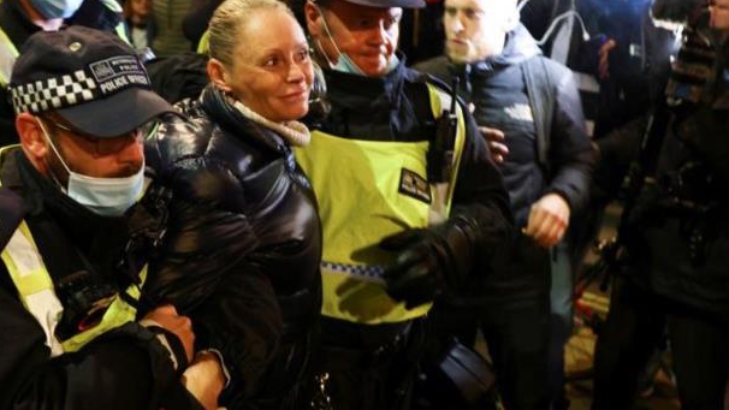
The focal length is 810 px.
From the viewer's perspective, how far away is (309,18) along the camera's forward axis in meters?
2.77

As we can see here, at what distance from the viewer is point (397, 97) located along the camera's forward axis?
265 cm

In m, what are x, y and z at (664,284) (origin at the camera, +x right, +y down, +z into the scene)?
(1.17, 0.31, 3.23)

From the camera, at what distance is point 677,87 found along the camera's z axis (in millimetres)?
3038

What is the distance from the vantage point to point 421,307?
2.69 metres

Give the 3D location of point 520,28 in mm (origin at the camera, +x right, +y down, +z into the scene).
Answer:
(636, -723, 3345)

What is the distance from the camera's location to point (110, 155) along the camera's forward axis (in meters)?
1.75

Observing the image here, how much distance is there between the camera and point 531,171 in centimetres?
333

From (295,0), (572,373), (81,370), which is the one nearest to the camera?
(81,370)

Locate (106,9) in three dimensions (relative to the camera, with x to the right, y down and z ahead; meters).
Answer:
(-1.14, -0.87, 3.55)

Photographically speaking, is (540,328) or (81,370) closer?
(81,370)

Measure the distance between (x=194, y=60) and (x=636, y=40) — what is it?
262 cm

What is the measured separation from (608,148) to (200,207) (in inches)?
90.1

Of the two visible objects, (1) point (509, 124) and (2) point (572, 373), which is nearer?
(1) point (509, 124)

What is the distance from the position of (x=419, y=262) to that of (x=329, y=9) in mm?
905

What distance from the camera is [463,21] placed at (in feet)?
10.4

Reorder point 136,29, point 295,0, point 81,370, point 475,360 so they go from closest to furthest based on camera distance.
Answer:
point 81,370 → point 475,360 → point 295,0 → point 136,29

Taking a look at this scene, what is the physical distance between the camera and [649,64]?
13.9ft

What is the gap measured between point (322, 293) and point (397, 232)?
0.30 m

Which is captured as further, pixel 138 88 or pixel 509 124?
pixel 509 124

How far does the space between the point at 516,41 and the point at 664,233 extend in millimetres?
955

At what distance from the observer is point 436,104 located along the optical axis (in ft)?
8.91

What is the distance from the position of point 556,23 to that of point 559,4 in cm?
21
